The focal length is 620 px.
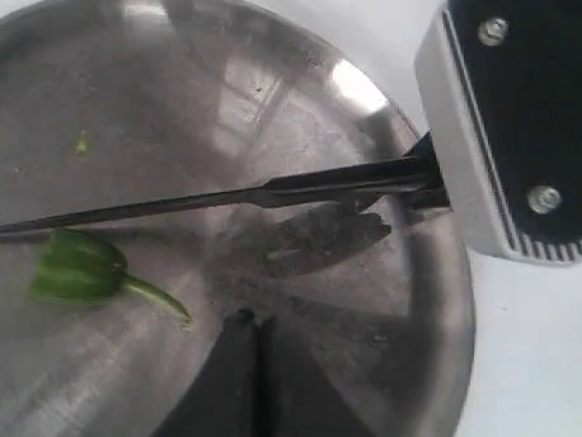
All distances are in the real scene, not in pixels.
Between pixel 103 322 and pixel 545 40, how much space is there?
18.7 centimetres

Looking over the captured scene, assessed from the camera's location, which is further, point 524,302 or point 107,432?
point 524,302

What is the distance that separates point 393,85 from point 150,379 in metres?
0.205

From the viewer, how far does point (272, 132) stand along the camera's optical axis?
0.305 meters

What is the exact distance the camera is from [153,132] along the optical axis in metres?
0.279

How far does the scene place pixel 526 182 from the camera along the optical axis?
150 mm

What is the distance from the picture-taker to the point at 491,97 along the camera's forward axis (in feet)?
0.495

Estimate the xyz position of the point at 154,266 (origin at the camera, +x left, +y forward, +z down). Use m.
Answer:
(0.058, 0.262, 0.020)

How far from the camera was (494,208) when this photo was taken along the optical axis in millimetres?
151

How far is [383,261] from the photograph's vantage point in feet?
1.005

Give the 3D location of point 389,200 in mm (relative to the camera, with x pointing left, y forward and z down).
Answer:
(-50, 321, -9)

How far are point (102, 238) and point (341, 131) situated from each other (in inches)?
5.24

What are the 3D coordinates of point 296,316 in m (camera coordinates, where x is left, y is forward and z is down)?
(-0.002, 0.283, 0.044)

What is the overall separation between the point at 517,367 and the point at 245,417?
0.283 metres

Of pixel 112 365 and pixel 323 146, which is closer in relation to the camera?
pixel 112 365

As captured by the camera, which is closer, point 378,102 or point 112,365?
point 112,365

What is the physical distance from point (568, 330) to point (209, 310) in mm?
206

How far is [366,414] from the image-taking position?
0.282 metres

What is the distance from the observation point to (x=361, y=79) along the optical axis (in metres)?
0.333

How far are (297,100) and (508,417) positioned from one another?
18.8 cm

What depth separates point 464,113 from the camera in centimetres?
15.2
